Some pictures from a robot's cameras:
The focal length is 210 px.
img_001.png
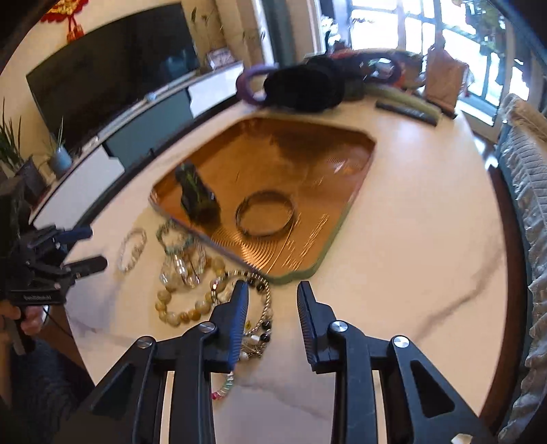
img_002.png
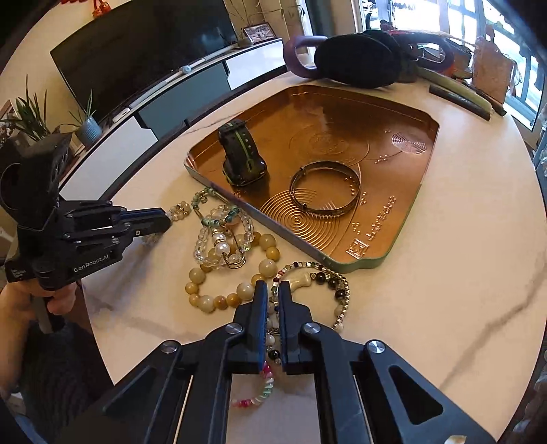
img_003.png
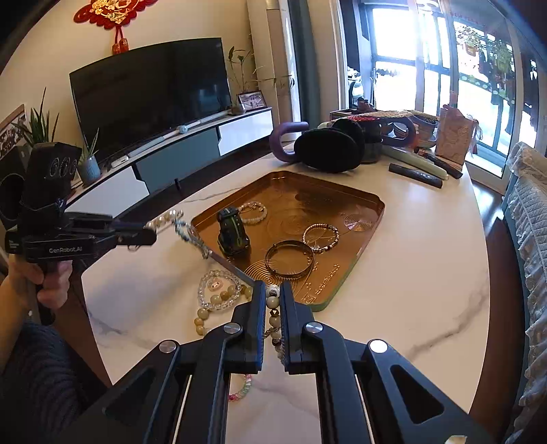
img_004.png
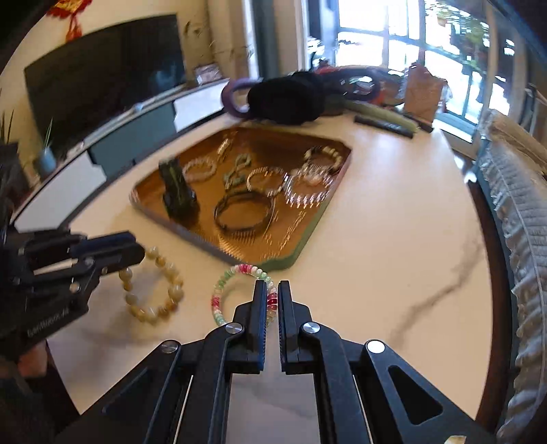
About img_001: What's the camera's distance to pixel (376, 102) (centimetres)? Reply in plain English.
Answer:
Roughly 37.2 centimeters from the viewpoint.
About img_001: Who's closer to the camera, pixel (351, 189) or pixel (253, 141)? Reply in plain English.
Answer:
The closer one is pixel (351, 189).
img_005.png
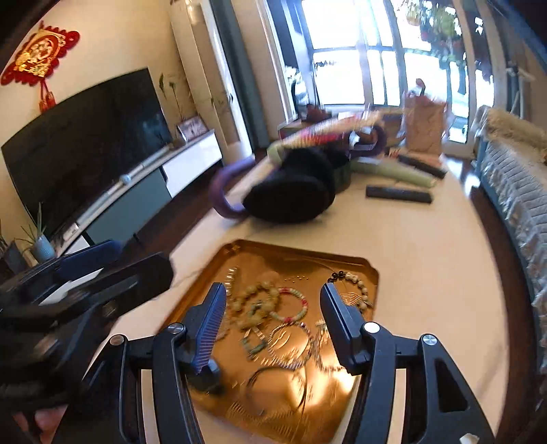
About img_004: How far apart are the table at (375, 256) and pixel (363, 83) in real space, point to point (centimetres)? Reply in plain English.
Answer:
Roughly 74.2 centimeters in a straight line.
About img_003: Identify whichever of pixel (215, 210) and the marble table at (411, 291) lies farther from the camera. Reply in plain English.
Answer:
Pixel (215, 210), I'd say.
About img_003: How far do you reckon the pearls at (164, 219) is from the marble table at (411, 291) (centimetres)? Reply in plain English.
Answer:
Around 29.7 centimeters.
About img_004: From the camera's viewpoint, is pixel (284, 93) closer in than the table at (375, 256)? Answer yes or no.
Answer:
no
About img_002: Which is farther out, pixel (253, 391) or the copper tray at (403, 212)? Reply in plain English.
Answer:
It would be the copper tray at (403, 212).
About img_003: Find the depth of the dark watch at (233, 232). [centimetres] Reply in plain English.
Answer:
Close to 26.2 centimeters.
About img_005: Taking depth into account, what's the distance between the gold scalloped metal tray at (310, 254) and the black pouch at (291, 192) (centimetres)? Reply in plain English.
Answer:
Best guess: 9.7 centimeters.
